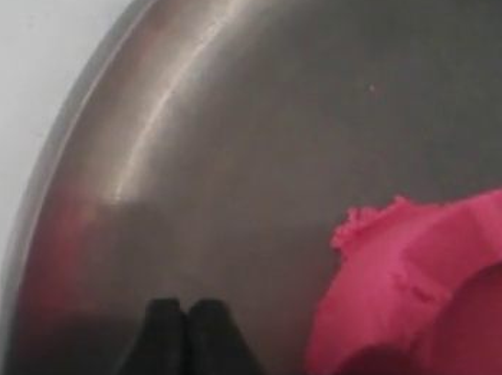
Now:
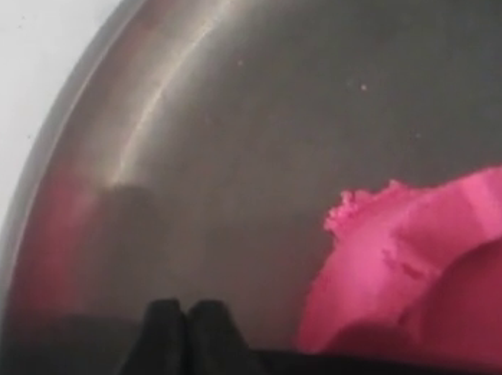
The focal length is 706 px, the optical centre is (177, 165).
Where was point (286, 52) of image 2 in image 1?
[295, 52]
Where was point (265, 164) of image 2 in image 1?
[274, 163]
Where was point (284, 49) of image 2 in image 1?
[292, 49]
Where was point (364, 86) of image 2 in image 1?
[373, 86]
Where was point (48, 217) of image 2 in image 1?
[57, 215]
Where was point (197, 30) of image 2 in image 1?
[206, 30]
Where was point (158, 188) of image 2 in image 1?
[168, 187]
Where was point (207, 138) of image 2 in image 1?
[216, 137]
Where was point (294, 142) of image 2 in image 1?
[302, 142]
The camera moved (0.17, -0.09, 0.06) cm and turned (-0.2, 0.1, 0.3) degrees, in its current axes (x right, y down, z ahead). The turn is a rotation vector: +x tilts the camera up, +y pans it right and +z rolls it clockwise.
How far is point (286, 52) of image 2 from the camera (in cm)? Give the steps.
In image 1: (295, 52)
Lens distortion: small
Corrected for the turn = (295, 52) rotated by (0.2, -0.1, -0.3) degrees = (293, 49)
Shift in x = 293 - 286 = 7 px, too small to triangulate
Depth by eye ≈ 14.9 cm
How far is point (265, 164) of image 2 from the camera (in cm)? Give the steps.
In image 1: (274, 163)
Lens distortion: small
Corrected for the turn = (274, 163) rotated by (0.2, -0.1, -0.3) degrees = (273, 160)
Shift in x = 273 - 265 = 8 px, too small to triangulate
Depth by eye ≈ 14.1 cm
